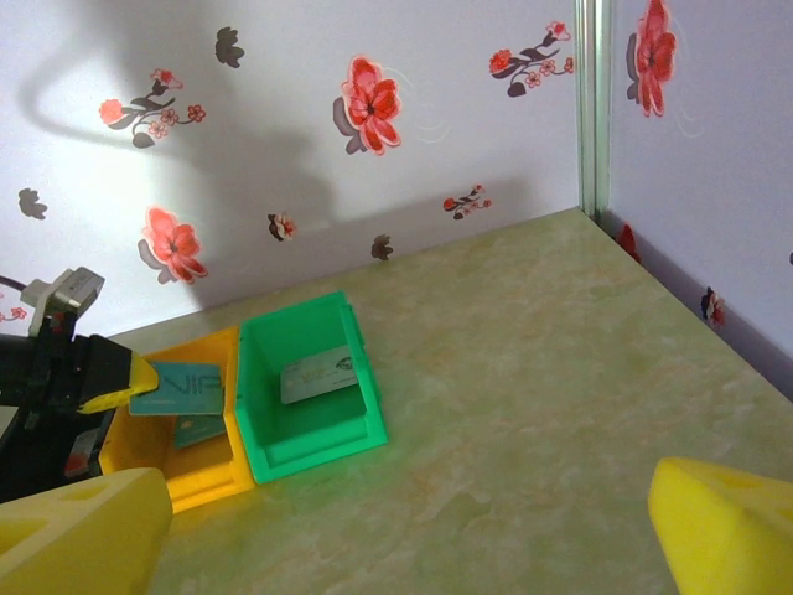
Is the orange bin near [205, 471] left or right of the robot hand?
Left, no doubt.
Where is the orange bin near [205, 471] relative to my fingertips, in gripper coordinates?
Shift 6.7 inches left, 9.4 inches down and 9.7 inches forward.
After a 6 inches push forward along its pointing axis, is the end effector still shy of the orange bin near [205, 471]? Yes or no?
yes
